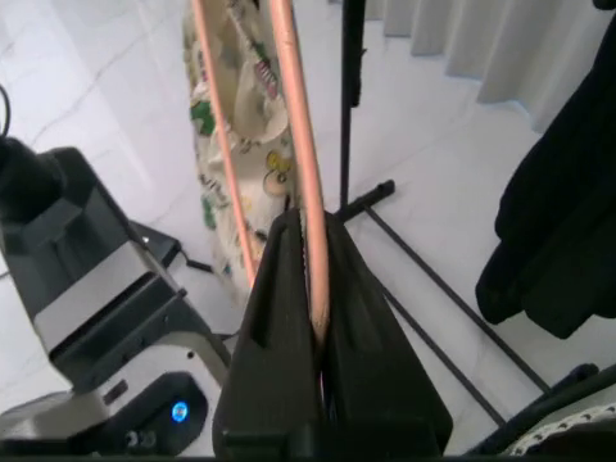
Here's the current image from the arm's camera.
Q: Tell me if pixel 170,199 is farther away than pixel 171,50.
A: nope
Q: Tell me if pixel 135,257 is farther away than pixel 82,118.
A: nope
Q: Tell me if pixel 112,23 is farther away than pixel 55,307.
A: yep
